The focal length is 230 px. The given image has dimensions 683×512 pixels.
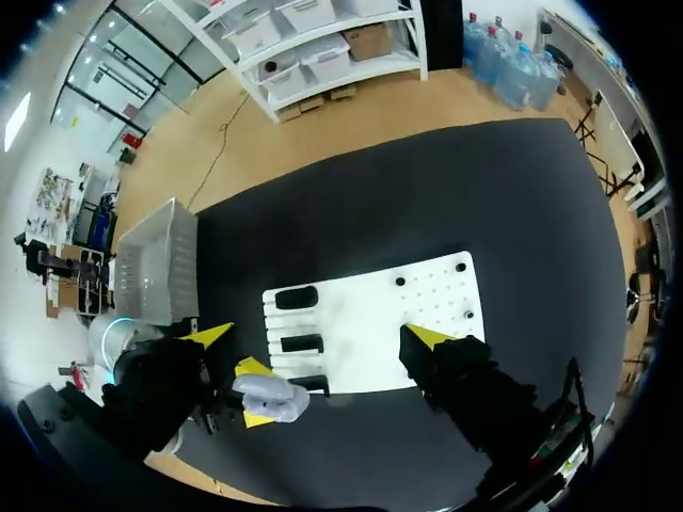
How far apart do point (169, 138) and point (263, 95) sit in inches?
78.50

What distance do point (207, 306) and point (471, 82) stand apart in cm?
195.7

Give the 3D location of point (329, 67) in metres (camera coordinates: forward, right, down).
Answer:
(1.080, 0.010, -1.136)

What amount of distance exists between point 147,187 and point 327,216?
2.991 meters

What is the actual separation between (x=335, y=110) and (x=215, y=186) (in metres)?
1.075

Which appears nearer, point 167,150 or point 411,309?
point 411,309

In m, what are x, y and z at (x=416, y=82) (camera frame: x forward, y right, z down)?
(1.189, 0.633, -1.182)

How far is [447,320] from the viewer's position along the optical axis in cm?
23.9

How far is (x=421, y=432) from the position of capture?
0.214m

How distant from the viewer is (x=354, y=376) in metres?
0.260

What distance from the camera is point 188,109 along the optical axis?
2254mm

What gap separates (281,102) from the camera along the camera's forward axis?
4.362 feet

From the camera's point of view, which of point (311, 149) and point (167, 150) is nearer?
point (311, 149)

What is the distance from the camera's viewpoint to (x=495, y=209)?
248 millimetres

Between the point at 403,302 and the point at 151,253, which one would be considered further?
the point at 151,253

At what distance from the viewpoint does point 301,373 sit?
28.4 cm

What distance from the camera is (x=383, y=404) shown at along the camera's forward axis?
9.56 inches
